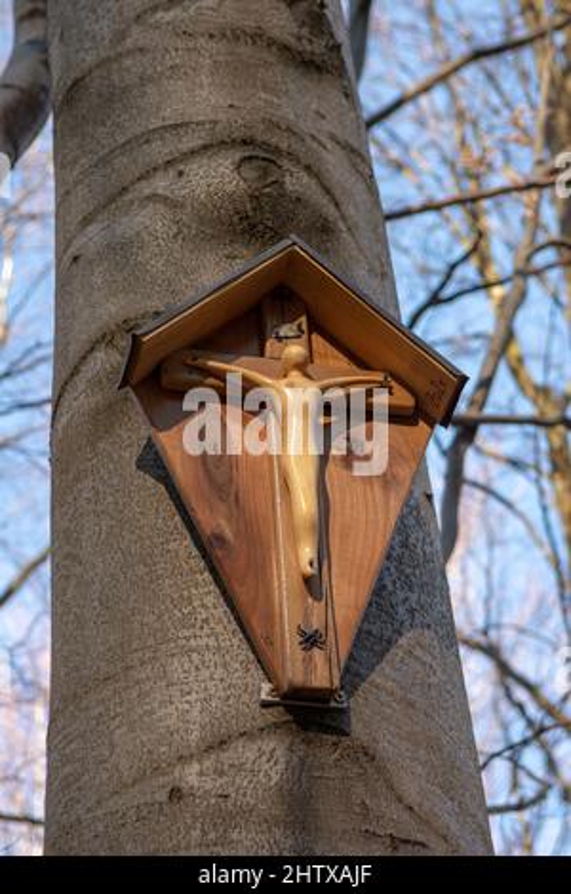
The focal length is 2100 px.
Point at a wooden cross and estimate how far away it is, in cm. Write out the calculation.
Location: (294, 470)
Opposite edges: (275, 360), (335, 687)
Size in pixels = sqrt((335 - 275)^2 + (687 - 360)^2) = 332 px
Actual size ≈ 29.1 cm
Distance from the camera = focal length * actual size / size in pixels = 2100 * 29.1 / 332 = 184.1 cm
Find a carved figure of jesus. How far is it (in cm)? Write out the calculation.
Location: (292, 425)
Opposite edges: (250, 358), (318, 571)
Size in pixels = sqrt((318 - 250)^2 + (571 - 358)^2) = 224 px
Actual size ≈ 19.6 cm
Distance from the camera = focal length * actual size / size in pixels = 2100 * 19.6 / 224 = 183.8 cm
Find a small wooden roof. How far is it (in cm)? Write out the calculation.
Location: (322, 309)
Opposite edges: (136, 331), (463, 377)
Size in pixels = sqrt((463 - 136)^2 + (377 - 331)^2) = 330 px
Actual size ≈ 30.3 cm
Distance from the camera = focal length * actual size / size in pixels = 2100 * 30.3 / 330 = 192.8 cm
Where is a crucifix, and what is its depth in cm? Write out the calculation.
Location: (294, 489)
Opposite edges: (275, 246), (313, 702)
Size in pixels = sqrt((313 - 275)^2 + (702 - 246)^2) = 458 px
Actual size ≈ 40.3 cm
Distance from the camera = focal length * actual size / size in pixels = 2100 * 40.3 / 458 = 184.8 cm
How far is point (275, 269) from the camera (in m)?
1.910
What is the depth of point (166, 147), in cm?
203.1
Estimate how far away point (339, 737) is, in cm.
166.2
